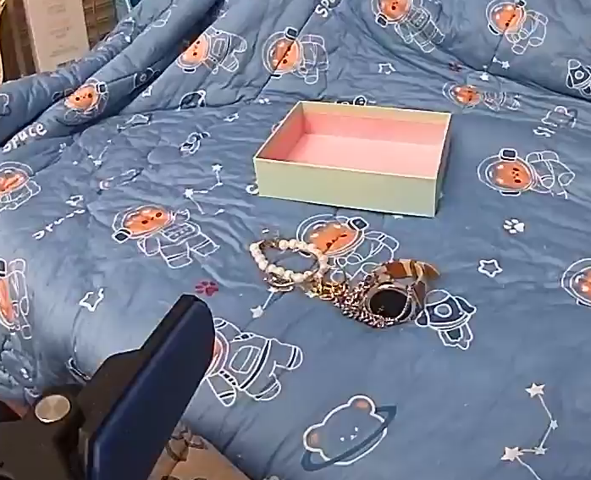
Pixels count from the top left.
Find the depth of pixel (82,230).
54 centimetres
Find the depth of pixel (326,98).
78 centimetres
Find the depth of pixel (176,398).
10 centimetres
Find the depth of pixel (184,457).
30 centimetres
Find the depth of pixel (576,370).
34 centimetres
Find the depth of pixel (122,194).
60 centimetres
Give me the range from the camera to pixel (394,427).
33 centimetres
